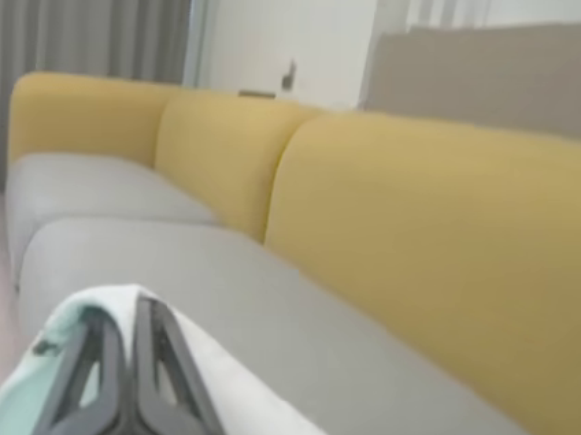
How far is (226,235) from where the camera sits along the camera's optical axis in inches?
62.52

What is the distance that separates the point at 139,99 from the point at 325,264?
1.584 metres

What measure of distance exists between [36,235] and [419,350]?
0.887 m

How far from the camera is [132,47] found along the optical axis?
3574mm

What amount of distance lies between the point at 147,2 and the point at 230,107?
5.692ft

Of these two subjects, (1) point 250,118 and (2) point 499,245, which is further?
(1) point 250,118

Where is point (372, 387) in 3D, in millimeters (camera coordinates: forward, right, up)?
(856, 97, -210)

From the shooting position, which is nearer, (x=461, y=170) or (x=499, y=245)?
(x=499, y=245)

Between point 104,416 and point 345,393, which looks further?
point 345,393

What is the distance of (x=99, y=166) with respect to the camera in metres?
2.353

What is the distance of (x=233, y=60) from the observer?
298.5 cm

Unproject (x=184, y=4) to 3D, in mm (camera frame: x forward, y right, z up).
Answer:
(3649, -572, 1149)

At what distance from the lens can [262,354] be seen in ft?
2.883

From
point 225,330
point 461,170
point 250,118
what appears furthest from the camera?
point 250,118

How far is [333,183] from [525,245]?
0.544 m

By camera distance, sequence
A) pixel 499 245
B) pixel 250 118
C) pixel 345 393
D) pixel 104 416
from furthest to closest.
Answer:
pixel 250 118 > pixel 499 245 > pixel 345 393 > pixel 104 416

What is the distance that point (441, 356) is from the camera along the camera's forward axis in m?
1.100

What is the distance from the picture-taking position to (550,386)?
2.995ft

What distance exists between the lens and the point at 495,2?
6.503ft

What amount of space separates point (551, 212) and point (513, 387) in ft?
0.773

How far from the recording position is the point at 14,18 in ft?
10.780

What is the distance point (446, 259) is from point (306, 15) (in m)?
1.478

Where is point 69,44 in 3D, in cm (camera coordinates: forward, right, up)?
(342.8, -115.1, 92.4)
